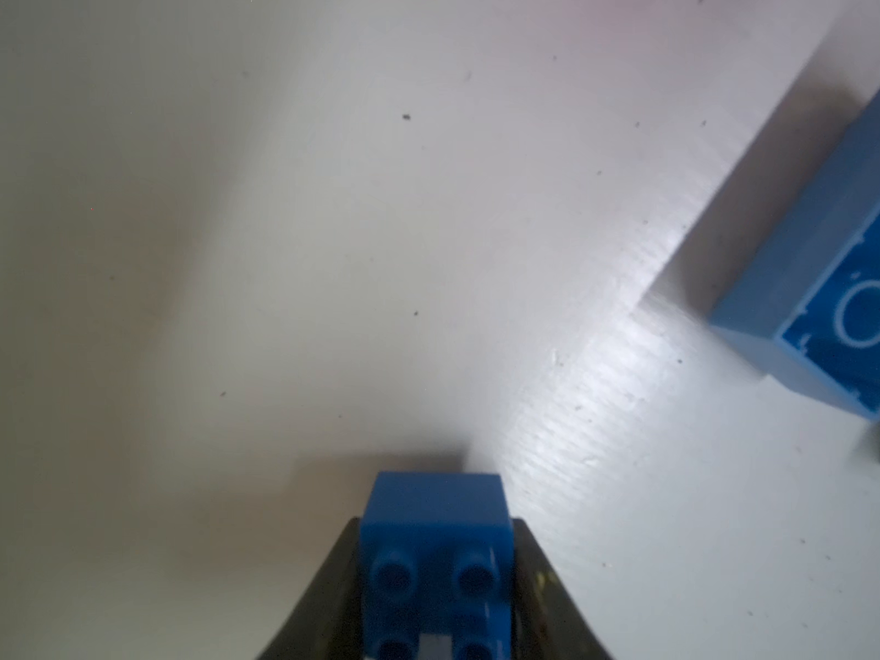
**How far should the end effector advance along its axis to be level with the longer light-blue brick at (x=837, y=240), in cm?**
1.1 cm

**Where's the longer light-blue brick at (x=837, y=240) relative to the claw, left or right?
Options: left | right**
right

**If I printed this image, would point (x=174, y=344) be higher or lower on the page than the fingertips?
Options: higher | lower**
higher

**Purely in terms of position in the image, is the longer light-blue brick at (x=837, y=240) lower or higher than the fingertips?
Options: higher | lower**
higher

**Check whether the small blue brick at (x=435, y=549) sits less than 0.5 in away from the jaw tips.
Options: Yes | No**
No

